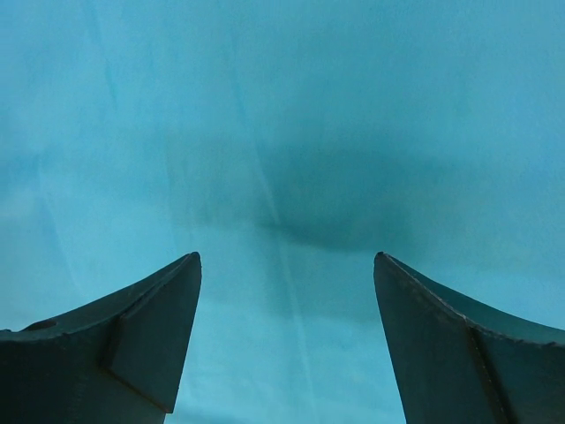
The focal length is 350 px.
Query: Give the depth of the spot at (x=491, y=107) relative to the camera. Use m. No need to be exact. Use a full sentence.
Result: Measured from the camera, the spot at (x=491, y=107) is 0.14 meters away.
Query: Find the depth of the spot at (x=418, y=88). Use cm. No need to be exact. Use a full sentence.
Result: The distance from the camera to the spot at (x=418, y=88) is 14 centimeters.
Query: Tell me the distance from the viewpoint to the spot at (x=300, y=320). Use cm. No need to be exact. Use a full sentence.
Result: The spot at (x=300, y=320) has a depth from the camera of 20 centimeters.
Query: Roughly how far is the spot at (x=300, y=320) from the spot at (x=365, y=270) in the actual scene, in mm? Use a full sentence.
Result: The direct distance between the spot at (x=300, y=320) and the spot at (x=365, y=270) works out to 49 millimeters.
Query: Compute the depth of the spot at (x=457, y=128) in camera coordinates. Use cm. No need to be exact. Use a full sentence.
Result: The camera is separated from the spot at (x=457, y=128) by 14 centimeters.
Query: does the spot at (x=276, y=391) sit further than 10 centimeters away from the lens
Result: Yep.
